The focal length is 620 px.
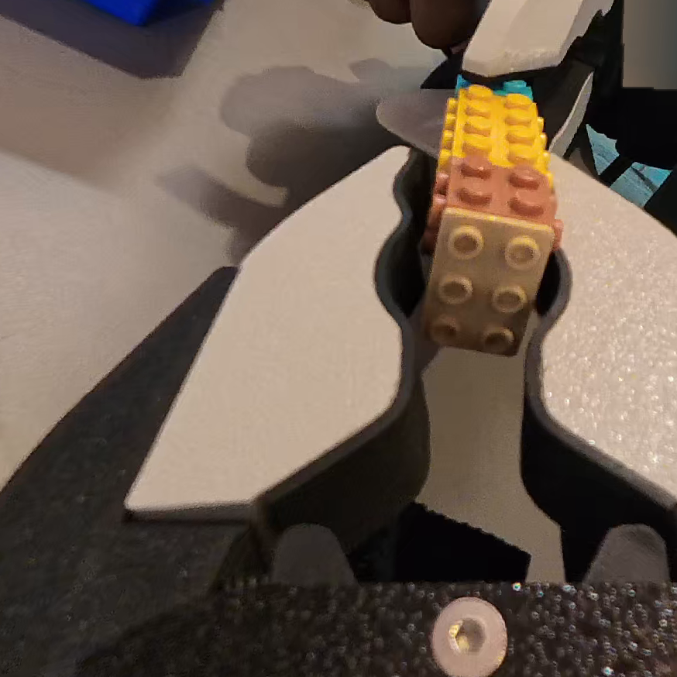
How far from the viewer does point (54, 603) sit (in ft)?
0.22

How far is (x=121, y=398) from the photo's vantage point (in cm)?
8.3

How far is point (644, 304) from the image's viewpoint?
8.0cm

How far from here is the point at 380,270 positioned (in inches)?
3.68

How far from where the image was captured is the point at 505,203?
8.7 cm

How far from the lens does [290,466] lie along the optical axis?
7.2cm

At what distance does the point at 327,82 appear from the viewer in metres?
0.30

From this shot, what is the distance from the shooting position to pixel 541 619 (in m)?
0.05
